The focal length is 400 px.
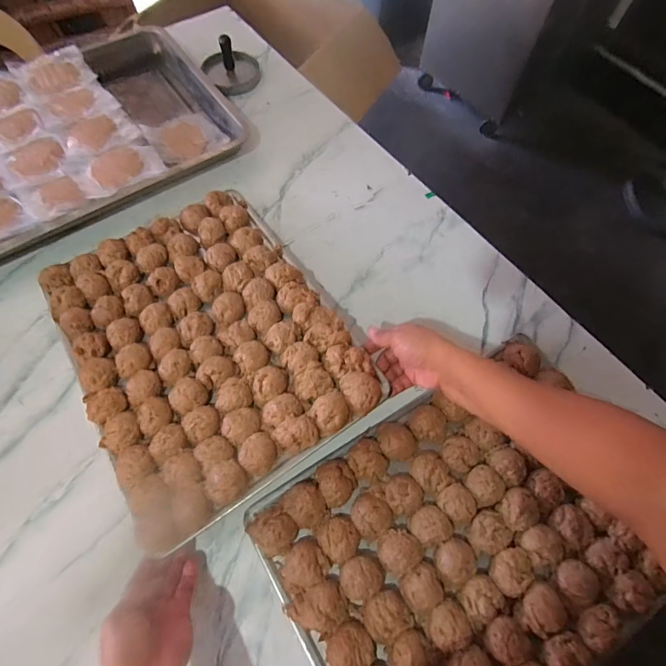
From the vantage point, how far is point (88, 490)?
0.483m

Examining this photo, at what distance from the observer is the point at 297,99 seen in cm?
79.9

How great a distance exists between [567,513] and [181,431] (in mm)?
460

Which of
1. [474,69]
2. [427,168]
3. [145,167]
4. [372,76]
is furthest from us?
[427,168]

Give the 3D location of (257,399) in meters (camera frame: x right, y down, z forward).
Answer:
(-0.093, 0.082, 0.489)

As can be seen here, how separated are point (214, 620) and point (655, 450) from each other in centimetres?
44.9

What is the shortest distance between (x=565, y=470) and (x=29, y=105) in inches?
38.01

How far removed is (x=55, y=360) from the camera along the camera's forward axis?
544 mm

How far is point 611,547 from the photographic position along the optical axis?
1.445 ft

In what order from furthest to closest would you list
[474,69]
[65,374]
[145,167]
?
[474,69]
[145,167]
[65,374]

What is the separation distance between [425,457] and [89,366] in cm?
44.3

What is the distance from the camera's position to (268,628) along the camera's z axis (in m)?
0.428

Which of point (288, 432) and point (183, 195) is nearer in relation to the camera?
point (288, 432)

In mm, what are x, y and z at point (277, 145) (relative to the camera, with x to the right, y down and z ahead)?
(-103, -345, 736)

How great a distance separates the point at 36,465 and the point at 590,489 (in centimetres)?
59.2

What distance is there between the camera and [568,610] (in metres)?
0.425

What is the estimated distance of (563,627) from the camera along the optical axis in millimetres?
416

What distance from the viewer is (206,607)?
1.429 ft

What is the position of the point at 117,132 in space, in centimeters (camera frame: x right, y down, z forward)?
(-36.9, -34.4, 68.4)

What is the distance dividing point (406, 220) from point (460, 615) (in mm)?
544

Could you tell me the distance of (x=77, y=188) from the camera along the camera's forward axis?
0.627 m

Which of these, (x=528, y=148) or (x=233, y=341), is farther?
(x=528, y=148)

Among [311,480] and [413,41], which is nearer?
[311,480]
